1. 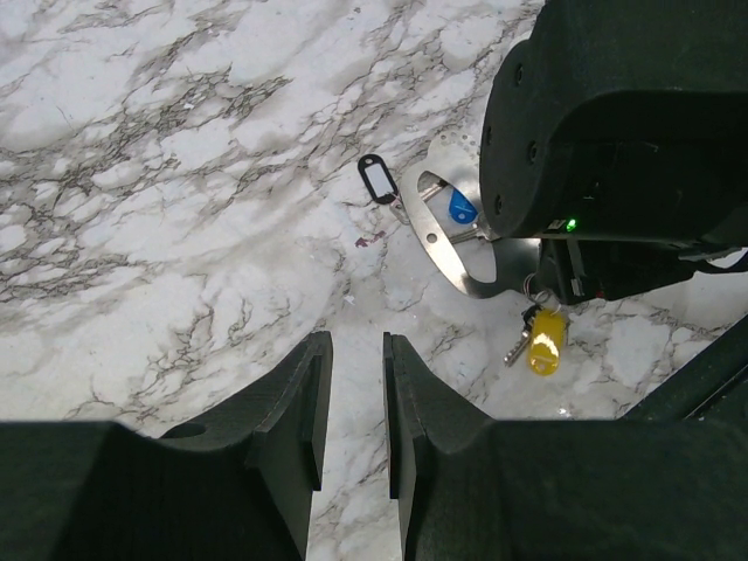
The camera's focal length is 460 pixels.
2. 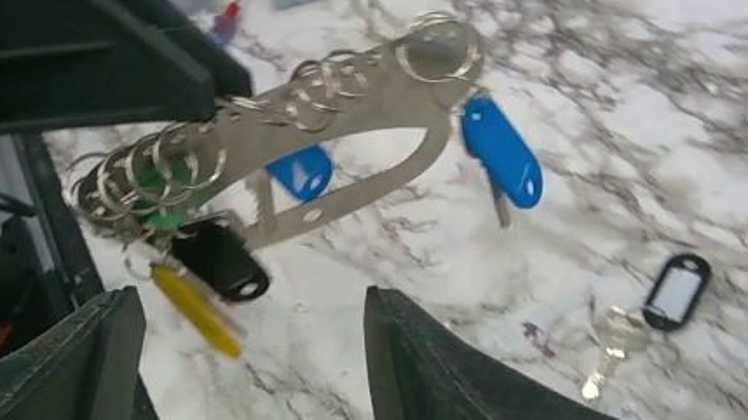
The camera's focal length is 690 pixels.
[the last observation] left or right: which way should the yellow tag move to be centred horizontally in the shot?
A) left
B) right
B) right

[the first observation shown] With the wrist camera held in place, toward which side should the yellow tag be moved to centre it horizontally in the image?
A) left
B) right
A) left

